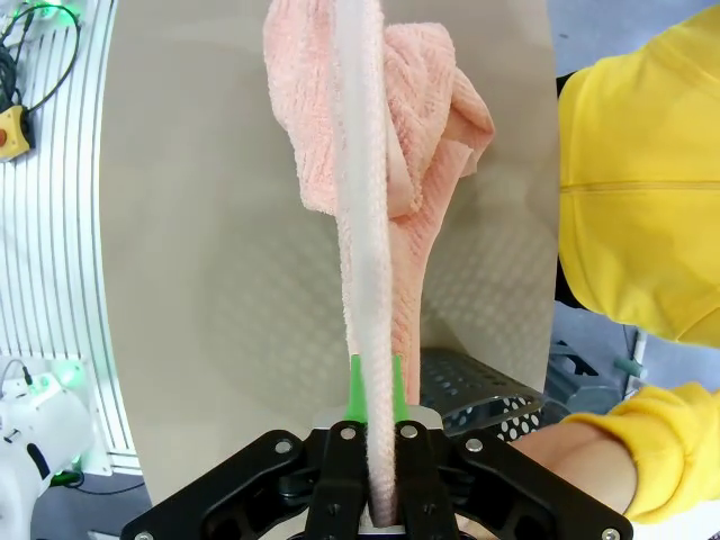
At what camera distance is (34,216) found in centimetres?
53.3

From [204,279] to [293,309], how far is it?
11.3cm

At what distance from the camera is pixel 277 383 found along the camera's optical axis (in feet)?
1.611

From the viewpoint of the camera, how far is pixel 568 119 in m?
0.493

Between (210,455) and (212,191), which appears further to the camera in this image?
(210,455)

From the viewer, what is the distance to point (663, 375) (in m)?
1.677

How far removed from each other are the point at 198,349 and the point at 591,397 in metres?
1.194

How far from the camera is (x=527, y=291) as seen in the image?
1.699 ft

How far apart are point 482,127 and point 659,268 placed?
0.854 feet

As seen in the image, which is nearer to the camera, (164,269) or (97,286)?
(164,269)

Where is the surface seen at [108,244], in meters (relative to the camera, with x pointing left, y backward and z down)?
(0.311, -0.435, -0.040)

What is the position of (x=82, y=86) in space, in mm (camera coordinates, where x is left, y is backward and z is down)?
(463, -511, -319)

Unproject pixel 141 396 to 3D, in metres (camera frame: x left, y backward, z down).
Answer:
(0.291, -0.470, 0.157)

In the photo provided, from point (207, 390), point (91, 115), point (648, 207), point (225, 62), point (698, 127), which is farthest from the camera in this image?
point (91, 115)

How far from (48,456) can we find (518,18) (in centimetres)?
94.4

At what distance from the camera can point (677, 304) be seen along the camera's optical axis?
13.89 inches

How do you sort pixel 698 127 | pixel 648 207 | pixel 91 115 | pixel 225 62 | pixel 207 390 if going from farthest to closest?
pixel 91 115 → pixel 207 390 → pixel 225 62 → pixel 648 207 → pixel 698 127

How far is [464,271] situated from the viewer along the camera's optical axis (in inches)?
19.68

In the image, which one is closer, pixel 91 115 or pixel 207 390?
pixel 207 390

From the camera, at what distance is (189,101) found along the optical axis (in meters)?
0.422

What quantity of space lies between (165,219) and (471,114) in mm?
371

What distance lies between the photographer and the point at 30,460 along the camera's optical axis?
0.405m

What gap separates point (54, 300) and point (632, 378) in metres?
2.129
